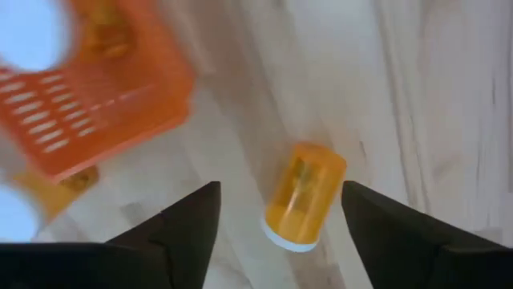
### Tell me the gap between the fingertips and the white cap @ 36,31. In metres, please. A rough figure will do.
0.13 m

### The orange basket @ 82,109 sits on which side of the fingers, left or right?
left

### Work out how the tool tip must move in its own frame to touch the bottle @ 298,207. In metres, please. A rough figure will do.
right by 0.02 m; down by 0.04 m; forward by 0.05 m

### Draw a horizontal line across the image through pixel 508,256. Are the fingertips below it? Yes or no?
no

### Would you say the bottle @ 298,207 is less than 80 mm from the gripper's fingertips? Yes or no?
yes

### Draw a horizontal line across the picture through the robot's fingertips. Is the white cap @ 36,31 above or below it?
above

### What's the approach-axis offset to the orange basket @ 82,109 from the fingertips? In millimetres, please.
96 mm

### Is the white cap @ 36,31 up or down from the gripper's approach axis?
up

